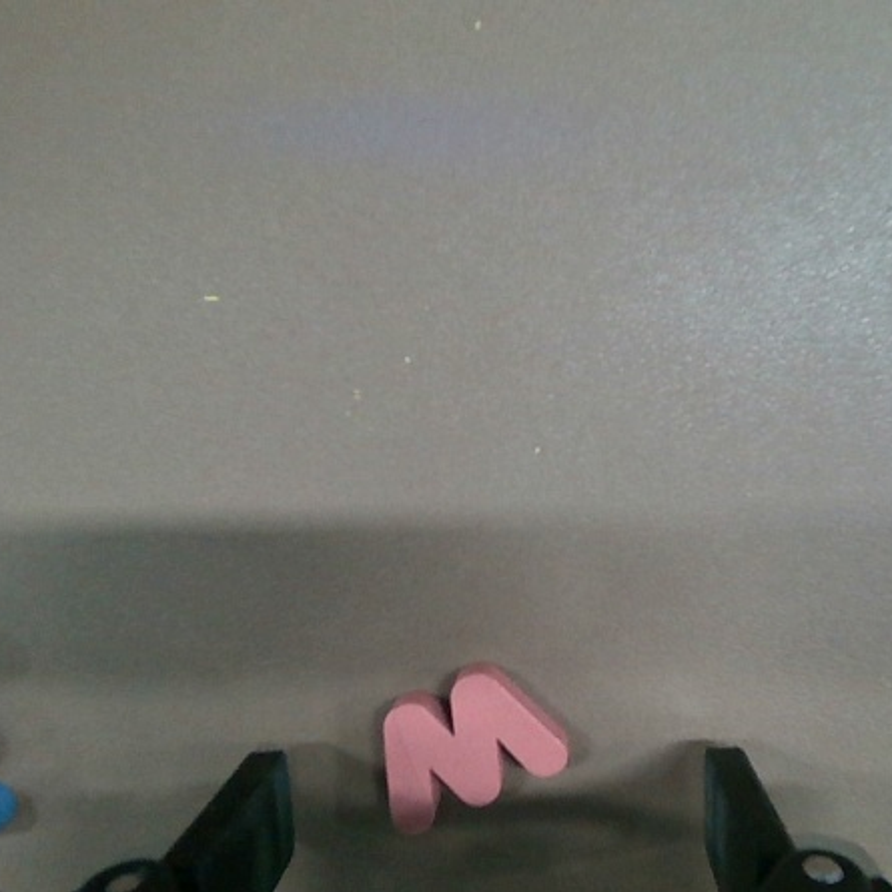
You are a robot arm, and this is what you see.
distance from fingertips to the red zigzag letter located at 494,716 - 2.3 cm
